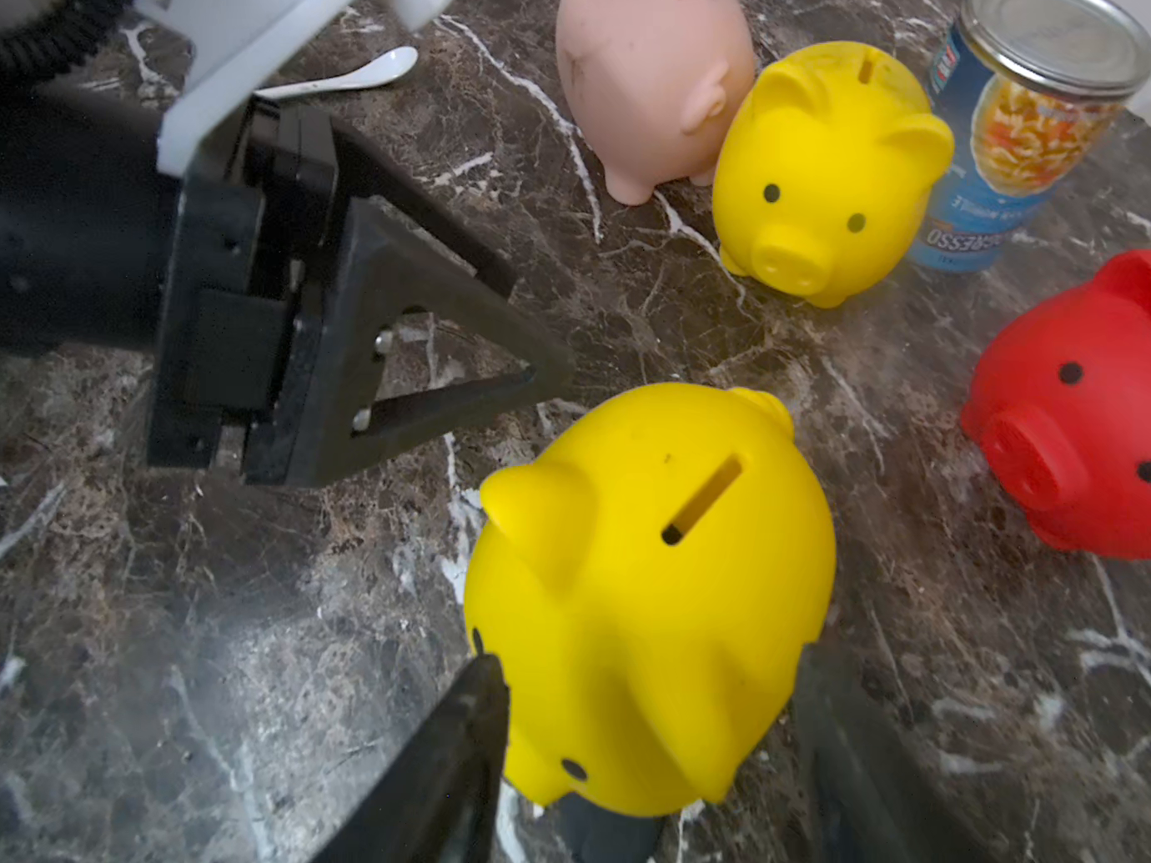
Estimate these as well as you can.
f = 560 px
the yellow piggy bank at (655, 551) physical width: 9 centimeters
